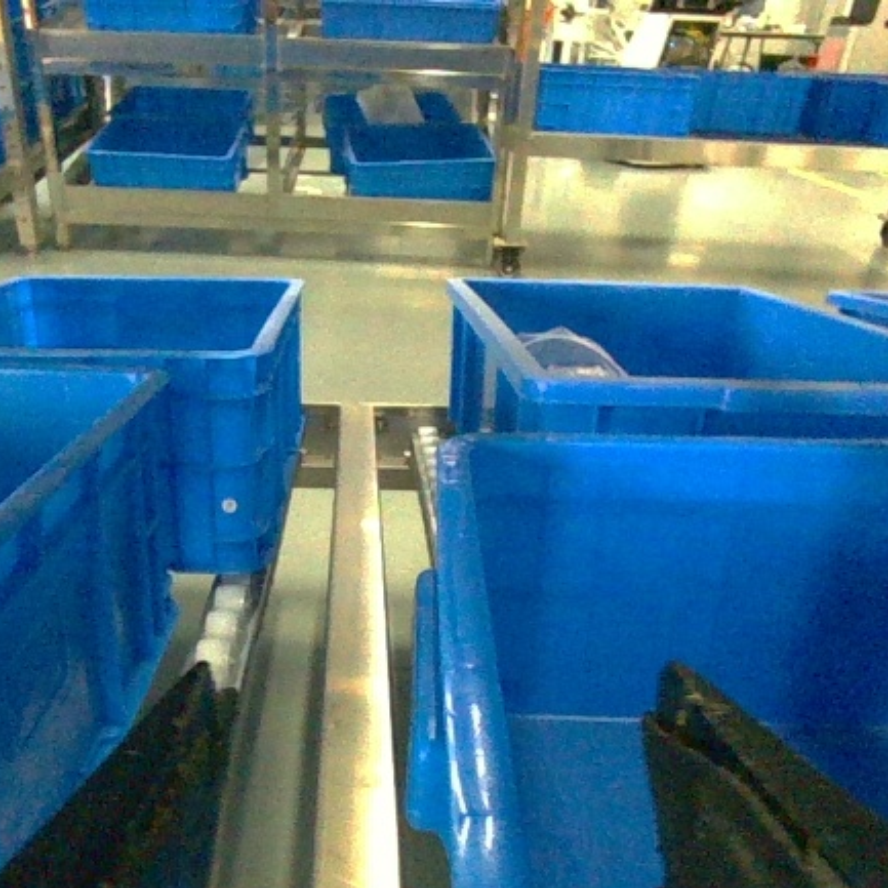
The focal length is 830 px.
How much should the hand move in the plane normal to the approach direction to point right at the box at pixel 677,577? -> right 14.6 centimetres / down 16.8 centimetres
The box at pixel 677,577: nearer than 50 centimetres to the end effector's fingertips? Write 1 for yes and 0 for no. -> 1
